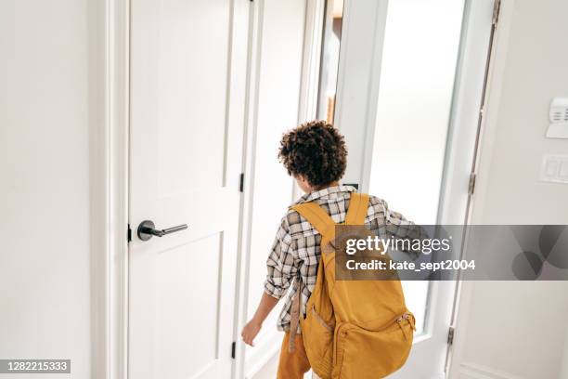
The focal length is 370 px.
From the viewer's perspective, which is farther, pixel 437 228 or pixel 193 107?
pixel 437 228

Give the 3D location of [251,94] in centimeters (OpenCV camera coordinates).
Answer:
(-14, -41, 158)

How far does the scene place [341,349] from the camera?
0.97 meters

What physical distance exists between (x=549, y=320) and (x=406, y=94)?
1251mm

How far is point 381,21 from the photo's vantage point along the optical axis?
1192mm

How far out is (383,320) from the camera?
1.00 metres

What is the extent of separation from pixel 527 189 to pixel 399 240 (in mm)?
959

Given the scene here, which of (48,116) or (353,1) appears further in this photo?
(353,1)

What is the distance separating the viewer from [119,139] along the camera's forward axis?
1016mm

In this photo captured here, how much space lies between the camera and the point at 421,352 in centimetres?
187

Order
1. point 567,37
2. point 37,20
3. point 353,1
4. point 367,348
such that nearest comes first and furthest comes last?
point 37,20, point 367,348, point 353,1, point 567,37

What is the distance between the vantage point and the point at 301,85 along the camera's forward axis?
2096 millimetres

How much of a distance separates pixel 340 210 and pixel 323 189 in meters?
0.10

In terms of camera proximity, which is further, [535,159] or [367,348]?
[535,159]

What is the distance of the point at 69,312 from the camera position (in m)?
0.94

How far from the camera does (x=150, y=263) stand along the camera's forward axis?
46.6 inches

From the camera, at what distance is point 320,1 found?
2111mm

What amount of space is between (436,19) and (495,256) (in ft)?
3.75

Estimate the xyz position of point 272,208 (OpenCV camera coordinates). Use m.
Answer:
(-0.06, 0.10, 1.99)

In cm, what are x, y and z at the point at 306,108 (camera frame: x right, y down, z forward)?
(13, -46, 212)

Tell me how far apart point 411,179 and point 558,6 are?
3.14ft

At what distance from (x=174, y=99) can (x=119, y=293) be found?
24.1 inches

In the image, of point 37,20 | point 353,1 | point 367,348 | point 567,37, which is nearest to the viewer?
point 37,20
